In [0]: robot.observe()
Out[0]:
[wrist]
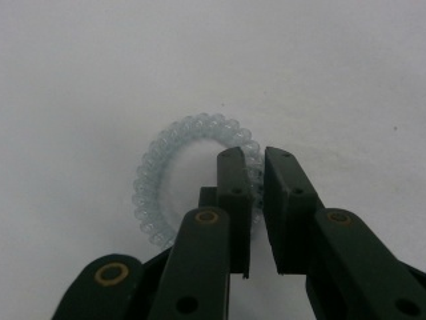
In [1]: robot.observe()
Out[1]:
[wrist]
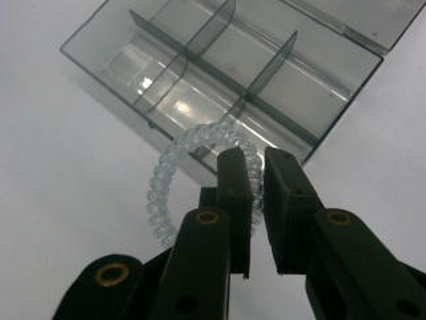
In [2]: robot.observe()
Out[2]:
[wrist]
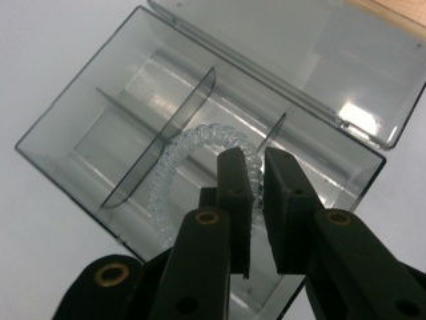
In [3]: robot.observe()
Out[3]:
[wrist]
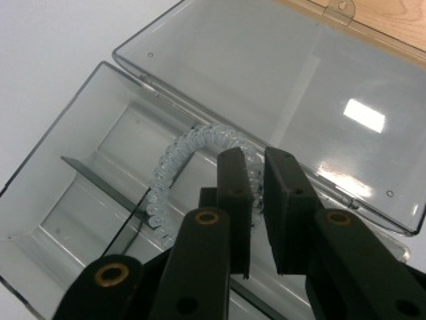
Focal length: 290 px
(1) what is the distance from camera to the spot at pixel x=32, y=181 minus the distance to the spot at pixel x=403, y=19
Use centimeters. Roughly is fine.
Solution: -3 centimeters
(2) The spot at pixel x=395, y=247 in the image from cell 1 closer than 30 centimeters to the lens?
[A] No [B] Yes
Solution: [B] Yes
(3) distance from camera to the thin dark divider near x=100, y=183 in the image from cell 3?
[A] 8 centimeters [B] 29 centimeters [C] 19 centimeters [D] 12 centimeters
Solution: [C] 19 centimeters
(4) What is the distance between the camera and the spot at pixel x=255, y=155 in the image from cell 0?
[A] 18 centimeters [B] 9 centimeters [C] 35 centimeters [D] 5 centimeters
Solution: [B] 9 centimeters
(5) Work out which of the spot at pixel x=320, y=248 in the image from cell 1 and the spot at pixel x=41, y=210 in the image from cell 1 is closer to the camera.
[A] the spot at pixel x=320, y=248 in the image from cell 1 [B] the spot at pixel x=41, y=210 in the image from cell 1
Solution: [A] the spot at pixel x=320, y=248 in the image from cell 1
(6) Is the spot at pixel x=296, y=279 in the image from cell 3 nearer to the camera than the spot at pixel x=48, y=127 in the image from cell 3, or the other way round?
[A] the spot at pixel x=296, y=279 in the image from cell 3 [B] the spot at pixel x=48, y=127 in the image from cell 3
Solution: [A] the spot at pixel x=296, y=279 in the image from cell 3
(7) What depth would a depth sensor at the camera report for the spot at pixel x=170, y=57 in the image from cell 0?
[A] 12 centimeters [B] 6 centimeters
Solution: [A] 12 centimeters
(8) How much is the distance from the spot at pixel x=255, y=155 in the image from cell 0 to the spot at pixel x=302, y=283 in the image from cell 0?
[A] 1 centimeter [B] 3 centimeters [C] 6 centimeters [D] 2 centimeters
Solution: [C] 6 centimeters
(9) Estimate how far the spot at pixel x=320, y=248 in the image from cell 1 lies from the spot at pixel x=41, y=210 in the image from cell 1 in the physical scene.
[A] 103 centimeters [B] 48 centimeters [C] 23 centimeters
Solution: [C] 23 centimeters
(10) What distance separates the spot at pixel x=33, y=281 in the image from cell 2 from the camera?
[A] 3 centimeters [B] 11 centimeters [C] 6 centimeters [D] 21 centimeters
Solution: [D] 21 centimeters
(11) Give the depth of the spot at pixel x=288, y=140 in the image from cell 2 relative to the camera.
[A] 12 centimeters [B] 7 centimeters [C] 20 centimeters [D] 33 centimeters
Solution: [C] 20 centimeters
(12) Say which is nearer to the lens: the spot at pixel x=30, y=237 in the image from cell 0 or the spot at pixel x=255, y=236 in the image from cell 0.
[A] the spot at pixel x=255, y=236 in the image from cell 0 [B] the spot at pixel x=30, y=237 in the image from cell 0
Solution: [A] the spot at pixel x=255, y=236 in the image from cell 0
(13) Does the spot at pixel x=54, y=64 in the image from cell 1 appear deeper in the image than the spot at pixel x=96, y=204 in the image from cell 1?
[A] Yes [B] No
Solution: [A] Yes
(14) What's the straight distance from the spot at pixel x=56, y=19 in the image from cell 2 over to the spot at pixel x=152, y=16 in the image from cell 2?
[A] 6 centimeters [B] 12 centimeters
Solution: [B] 12 centimeters
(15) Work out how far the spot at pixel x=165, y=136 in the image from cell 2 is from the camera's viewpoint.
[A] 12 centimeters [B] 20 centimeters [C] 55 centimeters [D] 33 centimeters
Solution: [B] 20 centimeters
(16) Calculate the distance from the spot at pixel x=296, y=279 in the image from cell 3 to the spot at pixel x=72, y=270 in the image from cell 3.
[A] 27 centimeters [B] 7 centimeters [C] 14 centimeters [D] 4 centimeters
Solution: [C] 14 centimeters
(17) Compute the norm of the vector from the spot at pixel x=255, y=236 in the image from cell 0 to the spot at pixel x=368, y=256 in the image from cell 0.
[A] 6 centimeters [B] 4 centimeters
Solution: [B] 4 centimeters
